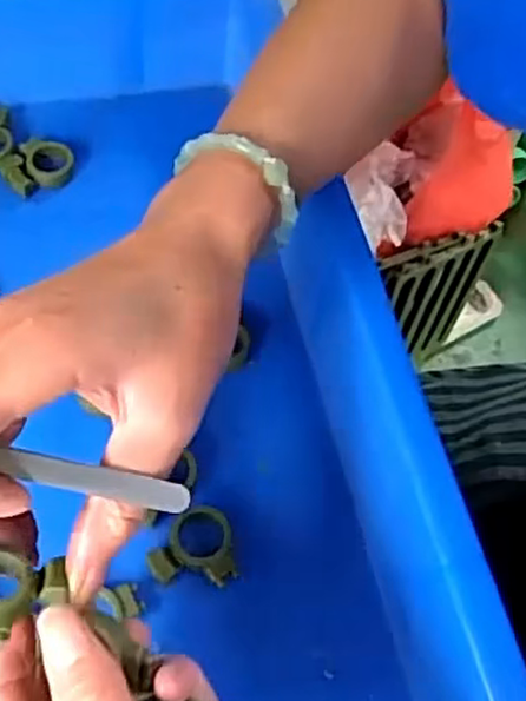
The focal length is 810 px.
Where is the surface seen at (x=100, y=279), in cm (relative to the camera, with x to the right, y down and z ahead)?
(-5.2, -2.3, 25.9)

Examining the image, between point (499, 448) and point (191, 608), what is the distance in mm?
204

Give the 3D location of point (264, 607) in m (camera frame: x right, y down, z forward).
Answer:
(0.000, 0.106, 0.346)

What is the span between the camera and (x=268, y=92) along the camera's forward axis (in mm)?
327

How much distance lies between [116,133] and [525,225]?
3.621 ft

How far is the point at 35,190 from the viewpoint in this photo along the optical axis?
1.465ft

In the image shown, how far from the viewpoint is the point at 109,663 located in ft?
0.785

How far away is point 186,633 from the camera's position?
0.337m

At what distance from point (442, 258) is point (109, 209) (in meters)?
0.608

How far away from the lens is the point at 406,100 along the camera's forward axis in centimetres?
36.9

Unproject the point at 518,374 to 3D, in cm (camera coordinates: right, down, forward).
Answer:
(15.7, 1.3, 51.0)

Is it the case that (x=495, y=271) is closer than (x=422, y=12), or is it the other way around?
(x=422, y=12)

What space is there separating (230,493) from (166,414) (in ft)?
0.391

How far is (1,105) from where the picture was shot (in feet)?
1.547

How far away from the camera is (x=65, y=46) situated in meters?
0.459

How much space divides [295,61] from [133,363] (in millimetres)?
158

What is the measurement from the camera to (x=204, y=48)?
1.568 feet

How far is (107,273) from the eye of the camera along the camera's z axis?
0.261 m

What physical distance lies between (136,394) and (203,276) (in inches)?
1.82
